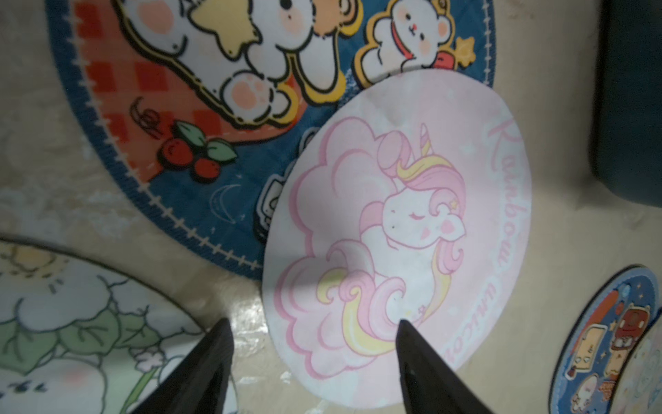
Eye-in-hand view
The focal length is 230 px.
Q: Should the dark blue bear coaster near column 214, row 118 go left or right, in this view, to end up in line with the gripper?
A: Right
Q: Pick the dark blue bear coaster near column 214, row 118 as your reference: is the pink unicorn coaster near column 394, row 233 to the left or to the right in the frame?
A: Right
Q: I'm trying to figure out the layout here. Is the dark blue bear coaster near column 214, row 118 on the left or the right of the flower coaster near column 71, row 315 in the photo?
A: Right
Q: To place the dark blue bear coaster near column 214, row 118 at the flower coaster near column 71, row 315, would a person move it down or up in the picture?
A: Down
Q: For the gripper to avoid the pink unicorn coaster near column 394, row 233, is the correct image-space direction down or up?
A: Down
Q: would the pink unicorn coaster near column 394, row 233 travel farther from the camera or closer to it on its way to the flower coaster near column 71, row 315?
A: Closer
